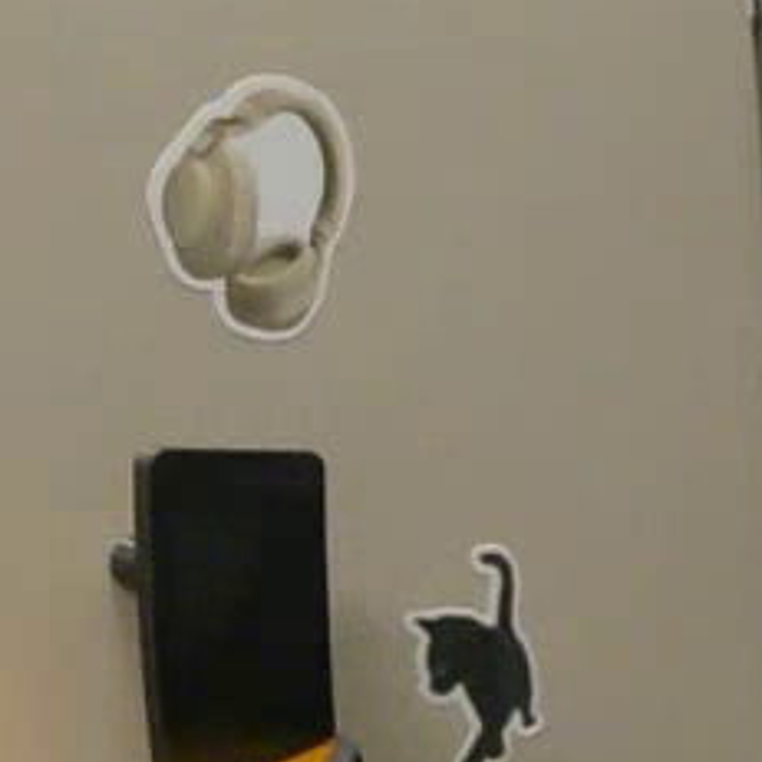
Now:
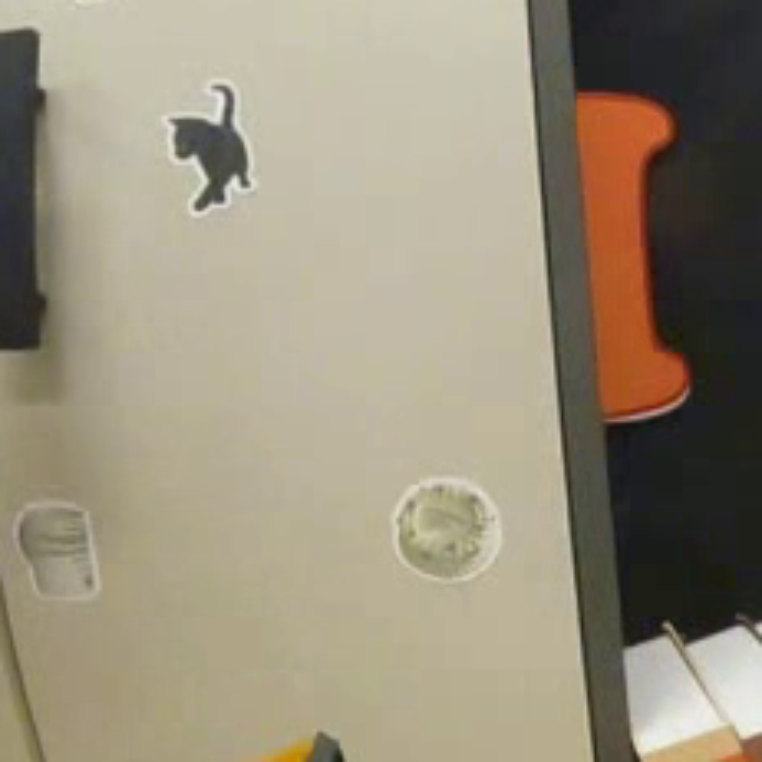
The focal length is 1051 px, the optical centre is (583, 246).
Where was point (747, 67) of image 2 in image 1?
out of view
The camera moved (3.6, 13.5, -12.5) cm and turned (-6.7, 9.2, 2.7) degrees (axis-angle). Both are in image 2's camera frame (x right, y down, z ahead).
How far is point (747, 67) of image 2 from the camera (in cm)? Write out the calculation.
In image 1: out of view, so can't triangulate
Depth by eye ~ 93.9 cm
